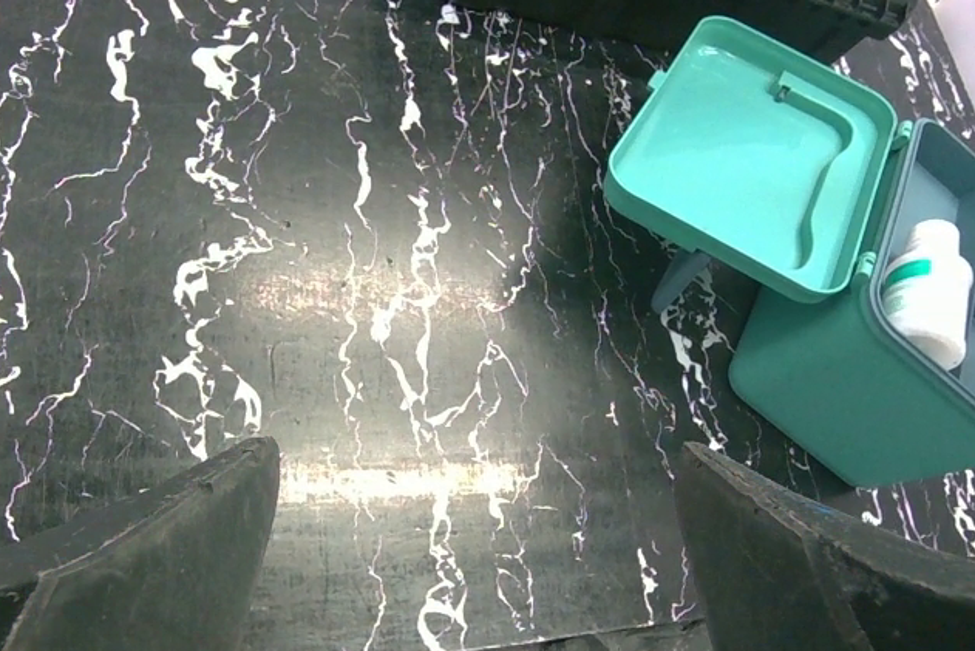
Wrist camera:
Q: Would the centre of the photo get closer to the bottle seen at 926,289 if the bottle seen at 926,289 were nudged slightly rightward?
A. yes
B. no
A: B
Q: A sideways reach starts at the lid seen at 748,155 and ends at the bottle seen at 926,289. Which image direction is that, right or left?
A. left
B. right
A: B
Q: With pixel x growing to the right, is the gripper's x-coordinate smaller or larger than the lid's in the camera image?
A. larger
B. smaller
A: B
